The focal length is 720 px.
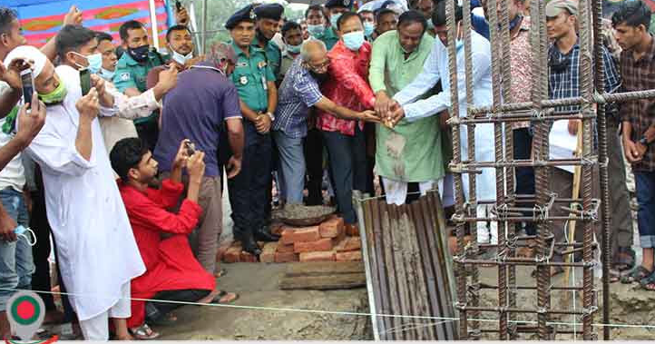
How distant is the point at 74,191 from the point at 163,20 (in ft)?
15.2

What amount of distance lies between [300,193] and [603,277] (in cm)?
280

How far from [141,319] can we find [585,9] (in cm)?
279

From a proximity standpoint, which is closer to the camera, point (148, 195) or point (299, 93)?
point (148, 195)

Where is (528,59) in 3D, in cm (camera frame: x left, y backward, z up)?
(-127, -454, 71)

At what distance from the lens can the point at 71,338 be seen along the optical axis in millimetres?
3956

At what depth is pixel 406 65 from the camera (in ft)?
16.3

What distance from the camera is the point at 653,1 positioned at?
36.0 feet

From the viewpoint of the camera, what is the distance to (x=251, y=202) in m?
5.19

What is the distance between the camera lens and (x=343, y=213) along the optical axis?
527 cm

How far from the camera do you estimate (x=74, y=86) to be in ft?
11.7

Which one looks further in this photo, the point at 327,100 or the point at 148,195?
the point at 327,100

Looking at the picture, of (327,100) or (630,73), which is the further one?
(327,100)

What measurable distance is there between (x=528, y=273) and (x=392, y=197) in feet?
3.64

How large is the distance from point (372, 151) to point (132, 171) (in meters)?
2.23

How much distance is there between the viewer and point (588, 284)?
105 inches

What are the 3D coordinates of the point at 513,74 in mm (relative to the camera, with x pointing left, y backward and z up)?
(-1168, -4509, 611)

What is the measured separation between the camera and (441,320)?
4007 mm

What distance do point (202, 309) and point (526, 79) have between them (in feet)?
8.06

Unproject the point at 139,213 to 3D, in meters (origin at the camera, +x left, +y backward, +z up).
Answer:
(1.03, -3.93, -0.23)

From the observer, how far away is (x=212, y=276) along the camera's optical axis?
4294 mm
